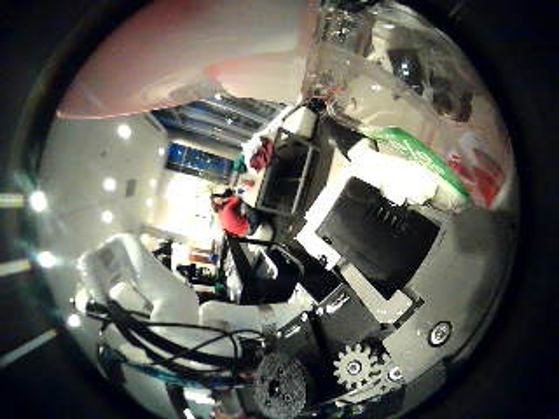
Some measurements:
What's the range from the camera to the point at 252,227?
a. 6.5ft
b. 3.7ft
a

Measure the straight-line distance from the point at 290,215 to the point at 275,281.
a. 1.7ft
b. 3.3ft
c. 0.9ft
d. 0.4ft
b

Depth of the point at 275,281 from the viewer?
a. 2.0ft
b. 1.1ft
a

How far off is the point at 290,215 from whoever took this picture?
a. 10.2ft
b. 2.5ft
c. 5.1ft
c

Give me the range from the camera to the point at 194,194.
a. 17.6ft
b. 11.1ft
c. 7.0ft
a

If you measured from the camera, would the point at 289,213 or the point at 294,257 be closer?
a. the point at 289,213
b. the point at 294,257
b

